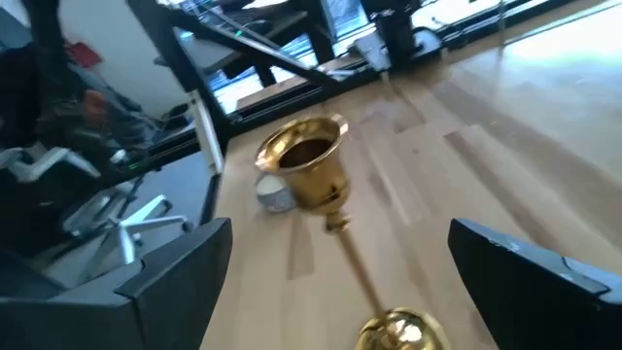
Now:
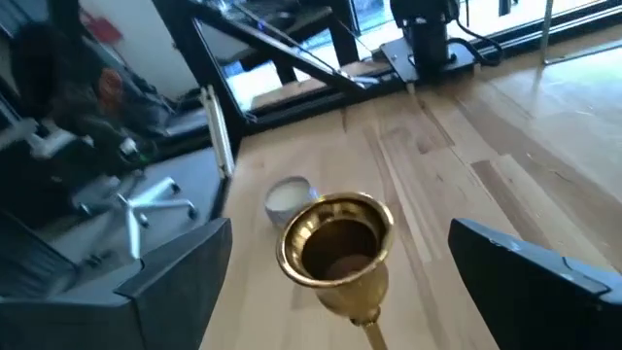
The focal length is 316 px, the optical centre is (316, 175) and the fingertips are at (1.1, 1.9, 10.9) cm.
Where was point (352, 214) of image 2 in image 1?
[316, 131]
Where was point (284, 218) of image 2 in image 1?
[274, 199]
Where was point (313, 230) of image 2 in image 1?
[288, 146]
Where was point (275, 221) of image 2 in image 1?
[267, 204]
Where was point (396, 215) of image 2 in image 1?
[377, 189]
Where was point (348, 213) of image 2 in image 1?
[313, 131]
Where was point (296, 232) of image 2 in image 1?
[274, 145]
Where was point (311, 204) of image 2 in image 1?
[284, 128]
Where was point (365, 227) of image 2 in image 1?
[326, 140]
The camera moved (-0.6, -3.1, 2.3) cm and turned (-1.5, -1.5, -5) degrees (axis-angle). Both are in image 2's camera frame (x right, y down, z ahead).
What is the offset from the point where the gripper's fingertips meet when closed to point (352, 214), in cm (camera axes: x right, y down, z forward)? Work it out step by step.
In image 1: (316, 131)
Lens distortion: small
Corrected for the turn = (316, 131) rotated by (1.5, 1.5, 5) degrees = (328, 123)
Disparity in y = 123 − 214 = -91 px
Pixels from centre = 123 − 175 = -52 px
Depth = (focal length × move down − pixels from centre × move ahead) / disparity = (316 × (-3.1) − (-52) × 2.3) / (-91) = (-979.6 − (-119.6)) / (-91) = -860 / (-91) = 9.5 cm
Right of the camera = (x − centre x) × depth / focal length = (352 − 316) × 9.5 / 316 = 1.1 cm
Down from the camera = (y − centre y) × depth / focal length = (214 − 175) × 9.5 / 316 = 1.2 cm
From the fingertips = (right, down, depth) − fingertips = (1.1, 1.2, 9.5) − (1.1, 1.9, 10.9) = (0.0, -0.7, -1.4) cm
Between the fingers? maybe
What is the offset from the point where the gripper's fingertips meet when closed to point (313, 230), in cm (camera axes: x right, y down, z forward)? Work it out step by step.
In image 1: (288, 146)
Lens distortion: small
Corrected for the turn = (288, 146) rotated by (1.5, 1.5, 5) degrees = (299, 136)
Disparity in y = 136 − 230 = -94 px
Pixels from centre = 136 − 175 = -39 px
Depth = (focal length × move down − pixels from centre × move ahead) / disparity = (316 × (-3.1) − (-39) × 2.3) / (-94) = (-979.6 − (-89.7)) / (-94) = -889.9 / (-94) = 9.5 cm
Right of the camera = (x − centre x) × depth / focal length = (313 − 316) × 9.5 / 316 = -0.1 cm
Down from the camera = (y − centre y) × depth / focal length = (230 − 175) × 9.5 / 316 = 1.7 cm
From the fingertips = (right, down, depth) − fingertips = (-0.1, 1.7, 9.5) − (1.1, 1.9, 10.9) = (-1.2, -0.2, -1.4) cm
Between the fingers? yes
